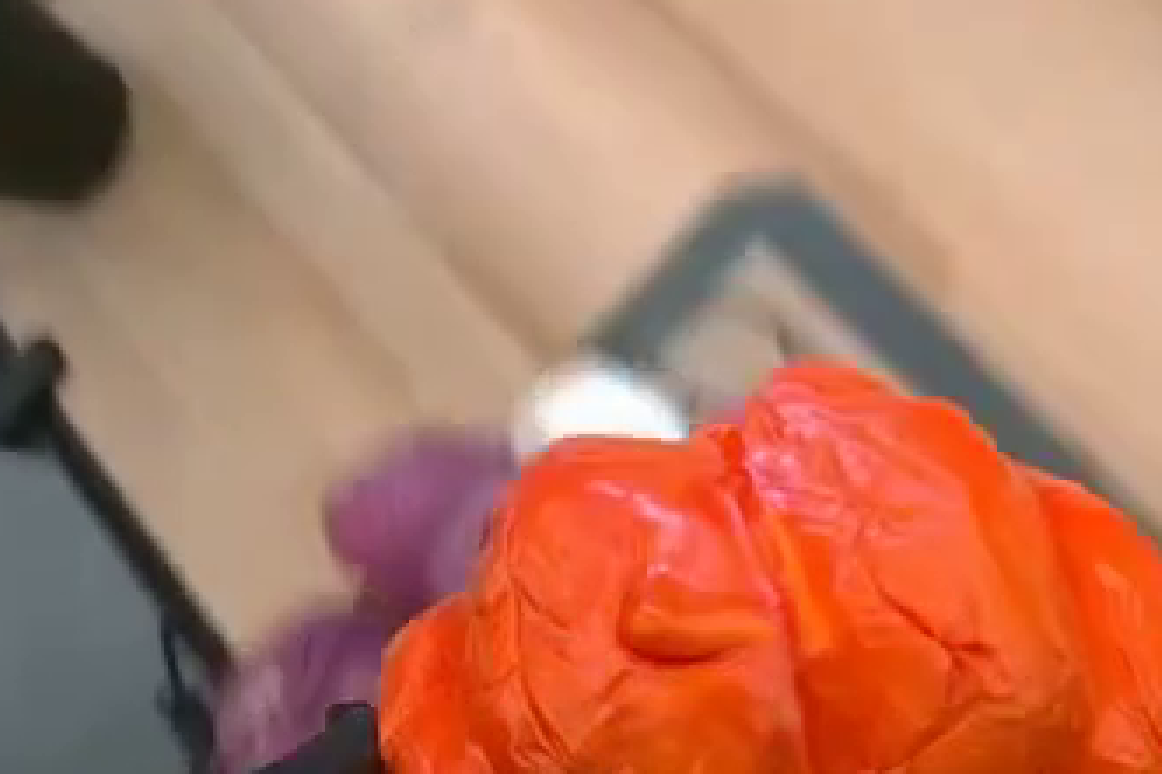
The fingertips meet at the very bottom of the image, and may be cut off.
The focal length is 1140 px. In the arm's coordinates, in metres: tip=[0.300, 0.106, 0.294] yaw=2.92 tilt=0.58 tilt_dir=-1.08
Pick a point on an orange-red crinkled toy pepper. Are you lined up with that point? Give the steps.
Orange-red crinkled toy pepper: pixel (792, 761)
Going straight down, the gripper lands at: (792, 753)
Error right in the image ≈ 0.009 m
Error up in the image ≈ 0.003 m
Image right, in the arm's axes = (cos(yaw), sin(yaw)) = (cos(2.92), sin(2.92)) = (-0.976, 0.220)
Image up, in the arm's axes = (-sin(yaw), cos(yaw)) = (-0.220, -0.976)
Move = error right * image right + error up * image up = 0.009 * (-0.976, 0.220) + 0.003 * (-0.220, -0.976) = (-0.009, -0.001) m
Target = tip + move = (0.300, 0.106) + (-0.009, -0.001) = (0.291, 0.105) m
Length of the move = sqrt((-0.009)^2 + (-0.001)^2) = 0.009 m
Lined up (within 0.02 m)? 0.009 < 0.02, so yes
